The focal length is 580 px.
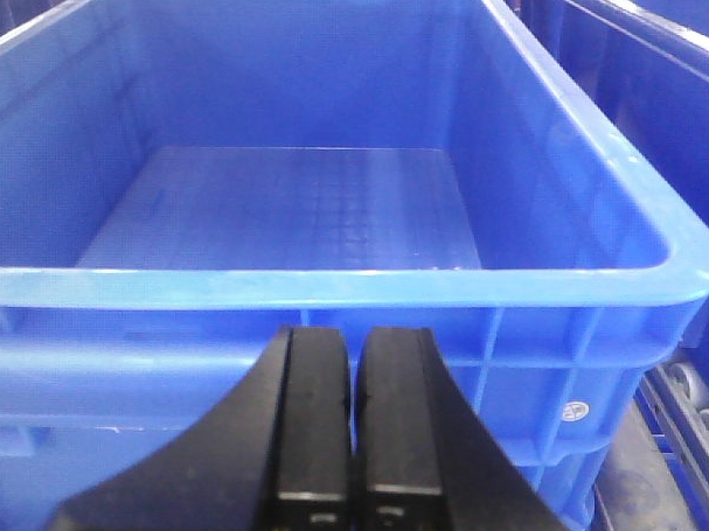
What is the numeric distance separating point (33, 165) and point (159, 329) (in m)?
0.25

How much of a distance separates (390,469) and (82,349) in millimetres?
110

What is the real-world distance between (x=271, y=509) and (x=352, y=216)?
1.314 feet

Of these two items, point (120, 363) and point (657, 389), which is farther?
point (657, 389)

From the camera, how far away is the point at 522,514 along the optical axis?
7.2 cm

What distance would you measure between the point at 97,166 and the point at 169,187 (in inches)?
2.79

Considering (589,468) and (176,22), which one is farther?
(176,22)

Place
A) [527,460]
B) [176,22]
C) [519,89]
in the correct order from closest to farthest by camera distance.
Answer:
1. [527,460]
2. [519,89]
3. [176,22]

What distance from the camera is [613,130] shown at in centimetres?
23.3

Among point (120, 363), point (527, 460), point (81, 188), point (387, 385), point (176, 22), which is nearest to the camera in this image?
point (387, 385)

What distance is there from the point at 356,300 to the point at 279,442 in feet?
0.21

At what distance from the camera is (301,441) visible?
0.286 ft

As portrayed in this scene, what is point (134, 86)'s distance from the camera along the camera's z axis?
502mm

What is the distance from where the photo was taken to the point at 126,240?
1.423ft

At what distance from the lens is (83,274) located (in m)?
0.16

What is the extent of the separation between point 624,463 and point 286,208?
30.4cm

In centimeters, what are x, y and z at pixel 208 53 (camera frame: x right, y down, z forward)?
(-13.1, -19.1, 50.9)

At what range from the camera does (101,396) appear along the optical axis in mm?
162

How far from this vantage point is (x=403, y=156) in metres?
0.55

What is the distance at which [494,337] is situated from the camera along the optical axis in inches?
6.48

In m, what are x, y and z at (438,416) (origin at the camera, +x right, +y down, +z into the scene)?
(0.013, 0.024, 0.092)

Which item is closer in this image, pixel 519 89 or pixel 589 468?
pixel 589 468

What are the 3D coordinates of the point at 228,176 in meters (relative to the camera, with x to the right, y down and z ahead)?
(-0.114, -0.081, 0.517)
